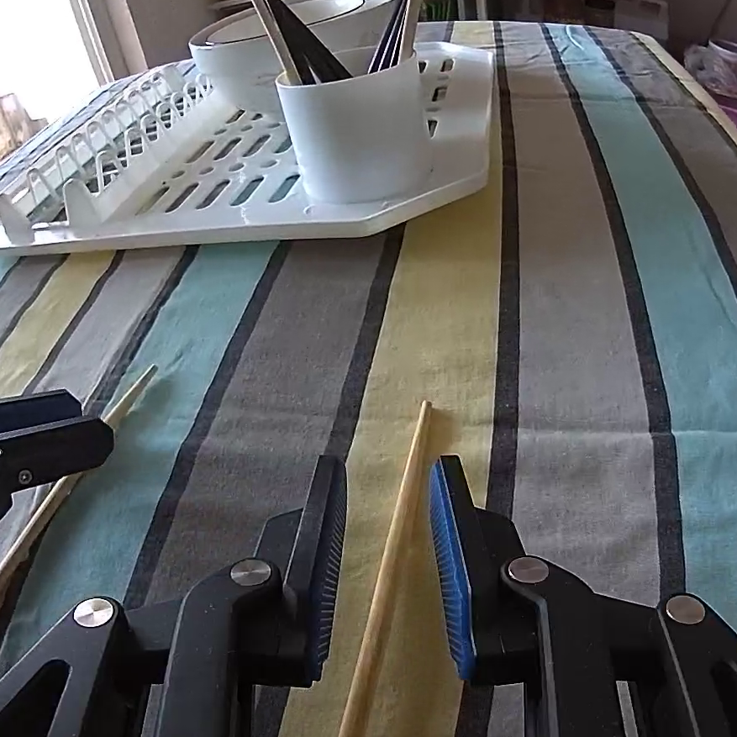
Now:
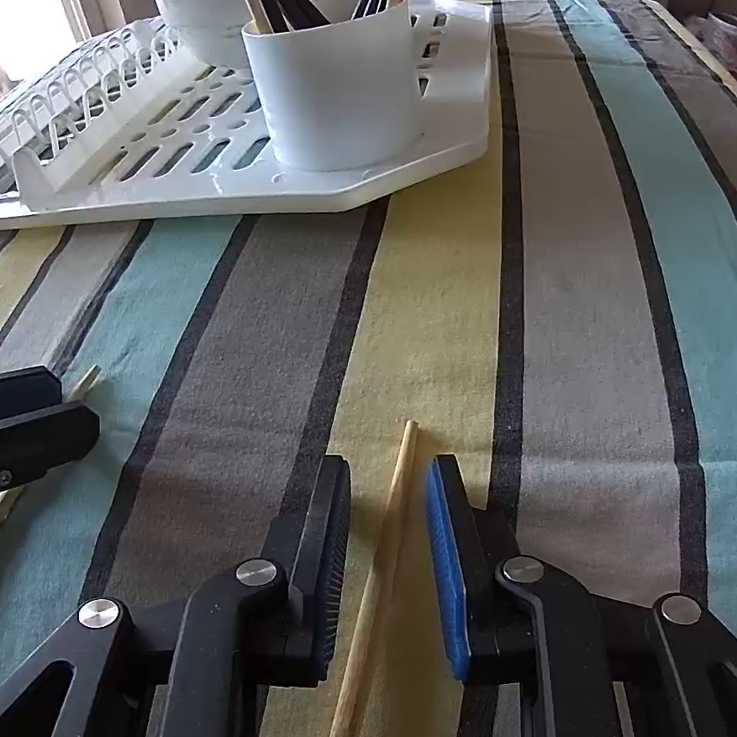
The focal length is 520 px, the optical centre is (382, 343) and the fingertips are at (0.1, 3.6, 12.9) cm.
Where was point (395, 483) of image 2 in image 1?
[413, 450]
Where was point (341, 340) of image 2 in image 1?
[367, 341]
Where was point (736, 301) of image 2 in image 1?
[707, 300]
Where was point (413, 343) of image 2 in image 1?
[427, 342]
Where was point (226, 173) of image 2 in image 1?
[262, 205]
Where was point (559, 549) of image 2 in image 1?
[549, 500]
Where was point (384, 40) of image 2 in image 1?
[398, 90]
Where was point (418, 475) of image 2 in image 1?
[432, 444]
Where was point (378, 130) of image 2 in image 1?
[394, 168]
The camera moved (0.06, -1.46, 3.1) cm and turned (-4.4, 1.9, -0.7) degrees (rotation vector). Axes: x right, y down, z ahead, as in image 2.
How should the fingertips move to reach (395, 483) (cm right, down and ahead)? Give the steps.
In image 1: (413, 450)
Lens distortion: small
With the camera's turn undone = (413, 450) rotated by (4.4, -1.9, 0.7) degrees = (394, 409)
Disparity in y = 409 − 483 = -74 px
Pixels from centre = 409 − 343 = 66 px
Depth = (focal length × move down − pixels from centre × move ahead) ÷ disparity = (520 × (-1.46) − 66 × 3.1) ÷ (-74) = (-759.2 − 204.6) ÷ (-74) = -963.8 ÷ (-74) = 13.0 cm
Right of the camera = (x − centre x) × depth ÷ focal length = (395 − 382) × 13.0 ÷ 520 = 0.3 cm
Down from the camera = (y − centre y) × depth ÷ focal length = (483 − 343) × 13.0 ÷ 520 = 3.5 cm
From the fingertips = (right, down, depth) − fingertips = (0.3, 3.5, 13.0) − (0.1, 3.6, 12.9) = (0.2, -0.1, 0.1) cm
Would the fingertips close on that exact spot? yes
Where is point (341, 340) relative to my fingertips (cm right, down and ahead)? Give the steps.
In image 1: (367, 341)
Lens distortion: small
With the camera's turn undone = (367, 341) rotated by (4.4, -1.9, 0.7) degrees = (350, 301)
Disparity in y = 301 − 340 = -39 px
Pixels from centre = 301 − 343 = -42 px
Depth = (focal length × move down − pixels from centre × move ahead) ÷ disparity = (520 × (-1.46) − (-42) × 3.1) ÷ (-39) = (-759.2 − (-130.2)) ÷ (-39) = -629 ÷ (-39) = 16.1 cm
Right of the camera = (x − centre x) × depth ÷ focal length = (341 − 382) × 16.1 ÷ 520 = -1.3 cm
Down from the camera = (y − centre y) × depth ÷ focal length = (340 − 343) × 16.1 ÷ 520 = -0.1 cm
From the fingertips = (right, down, depth) − fingertips = (-1.3, -0.1, 16.1) − (0.1, 3.6, 12.9) = (-1.4, -3.7, 3.2) cm
Would the fingertips close on that exact spot? no
